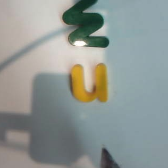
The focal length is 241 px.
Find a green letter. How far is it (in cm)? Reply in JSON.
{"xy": [85, 22], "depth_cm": 14.3}
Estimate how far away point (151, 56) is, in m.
0.143
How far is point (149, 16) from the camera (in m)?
0.140
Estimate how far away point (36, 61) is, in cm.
15.7
